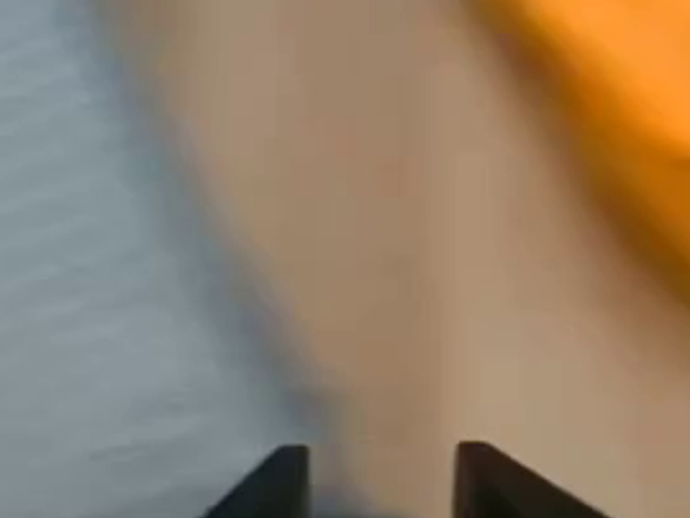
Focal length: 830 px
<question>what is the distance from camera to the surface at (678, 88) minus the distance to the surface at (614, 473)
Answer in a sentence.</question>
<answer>How much farther the surface at (678, 88) is than the surface at (614, 473) from the camera: 4.4 centimetres.</answer>
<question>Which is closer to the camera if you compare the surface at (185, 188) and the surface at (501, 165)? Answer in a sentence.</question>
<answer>For the surface at (185, 188) versus the surface at (501, 165), closer to the camera is the surface at (185, 188).</answer>
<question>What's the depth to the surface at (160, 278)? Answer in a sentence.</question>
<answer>Relative to the camera, the surface at (160, 278) sits at a depth of 16.6 centimetres.</answer>
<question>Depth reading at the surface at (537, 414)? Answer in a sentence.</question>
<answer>From where the picture was taken, the surface at (537, 414) is about 19.0 centimetres away.</answer>
